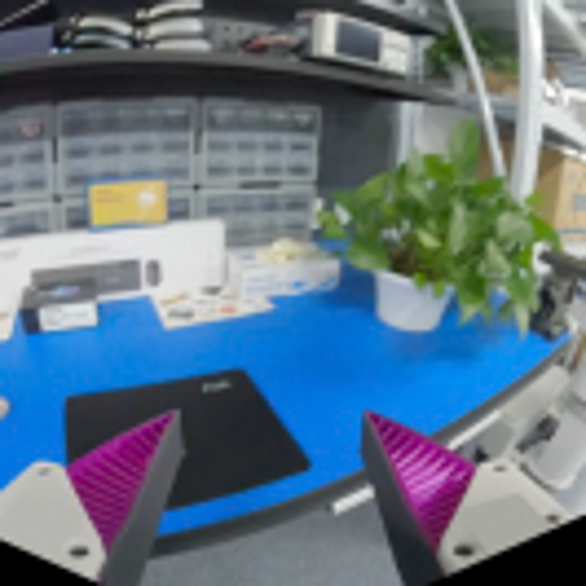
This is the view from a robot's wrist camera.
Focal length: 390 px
Q: How far apart, point to point, are the spot at pixel (301, 486) and the metal rack at (548, 107)?
A: Straight line: 97.9 cm.
Q: Give the depth of the metal rack at (548, 107) relative to the camera.
A: The metal rack at (548, 107) sits about 71.9 cm away.
Q: I want to know how far the spot at pixel (411, 235) is from the camera.
A: Looks like 66.7 cm.
